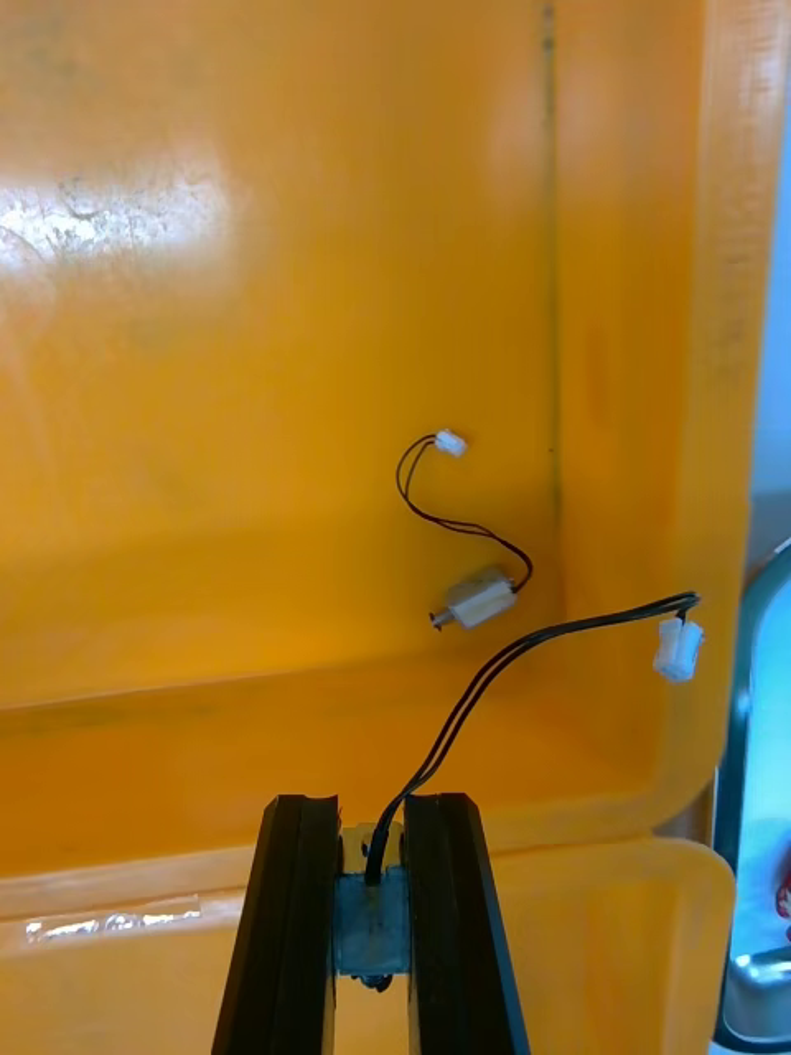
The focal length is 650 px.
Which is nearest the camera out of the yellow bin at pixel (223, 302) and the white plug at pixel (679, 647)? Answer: I'd say the white plug.
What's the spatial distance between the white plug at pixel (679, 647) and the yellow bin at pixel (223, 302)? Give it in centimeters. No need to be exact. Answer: 14cm or so.
